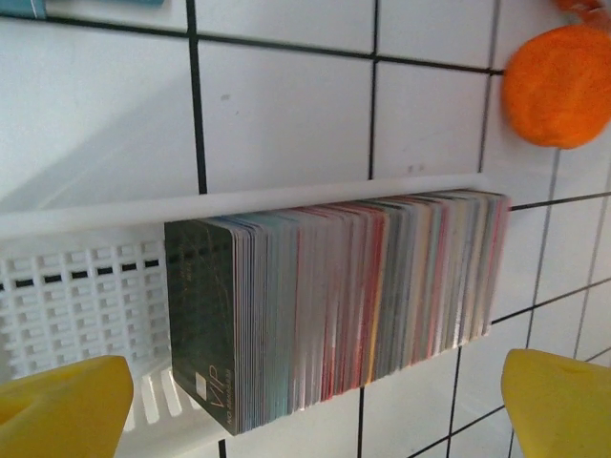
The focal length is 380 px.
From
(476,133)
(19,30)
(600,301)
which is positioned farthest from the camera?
(600,301)

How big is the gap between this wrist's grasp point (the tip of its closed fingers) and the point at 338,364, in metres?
0.078

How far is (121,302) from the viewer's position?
0.548 feet

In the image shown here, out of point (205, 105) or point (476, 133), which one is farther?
point (476, 133)

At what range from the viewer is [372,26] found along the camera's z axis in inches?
7.98

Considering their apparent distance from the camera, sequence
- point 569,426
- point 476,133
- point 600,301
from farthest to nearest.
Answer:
point 600,301, point 476,133, point 569,426

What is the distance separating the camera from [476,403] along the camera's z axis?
0.340 metres

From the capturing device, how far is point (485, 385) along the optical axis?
0.340 m

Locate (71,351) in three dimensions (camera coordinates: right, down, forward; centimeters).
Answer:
(-10.1, 5.1, 16.2)

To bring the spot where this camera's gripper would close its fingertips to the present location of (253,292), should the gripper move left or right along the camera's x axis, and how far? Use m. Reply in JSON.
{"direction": "left", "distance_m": 0.021}

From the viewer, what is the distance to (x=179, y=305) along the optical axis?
0.168 metres

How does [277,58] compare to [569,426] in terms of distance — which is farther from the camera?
[277,58]

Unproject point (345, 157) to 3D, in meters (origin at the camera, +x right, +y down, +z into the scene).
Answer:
(0.022, -0.042, 0.212)

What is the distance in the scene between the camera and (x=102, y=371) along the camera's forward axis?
0.271ft

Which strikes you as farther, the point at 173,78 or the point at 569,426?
the point at 173,78

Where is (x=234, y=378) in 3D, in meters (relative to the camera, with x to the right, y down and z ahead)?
(-0.026, 0.054, 0.140)

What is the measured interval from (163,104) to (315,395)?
0.465ft

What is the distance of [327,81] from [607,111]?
0.571 feet

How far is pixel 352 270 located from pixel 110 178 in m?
0.109

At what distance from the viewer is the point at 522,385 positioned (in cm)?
8.3

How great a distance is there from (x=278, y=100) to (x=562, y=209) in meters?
0.294

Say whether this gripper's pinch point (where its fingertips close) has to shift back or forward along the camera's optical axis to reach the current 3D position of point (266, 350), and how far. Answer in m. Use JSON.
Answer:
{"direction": "forward", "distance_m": 0.052}

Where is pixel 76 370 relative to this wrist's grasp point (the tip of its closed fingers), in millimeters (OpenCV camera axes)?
(-52, -5, -12)

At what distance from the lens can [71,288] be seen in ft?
0.513

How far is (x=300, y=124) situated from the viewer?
0.638 ft

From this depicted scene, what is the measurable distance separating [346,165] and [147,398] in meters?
0.155

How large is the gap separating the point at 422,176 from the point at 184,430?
196 mm
